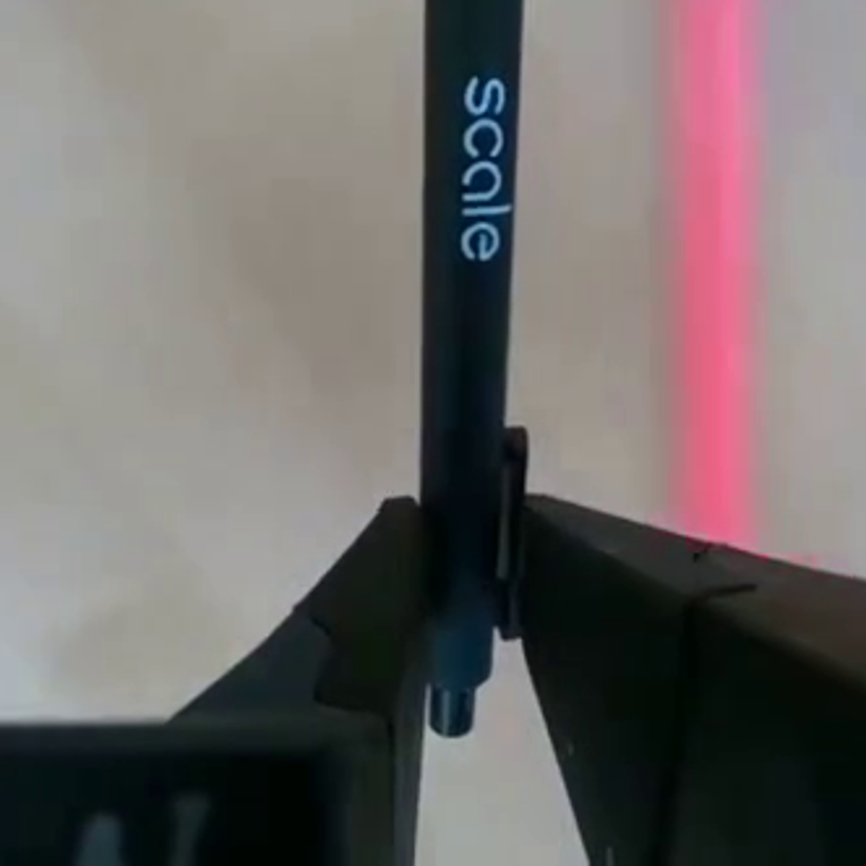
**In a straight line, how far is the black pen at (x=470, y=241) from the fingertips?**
41 mm

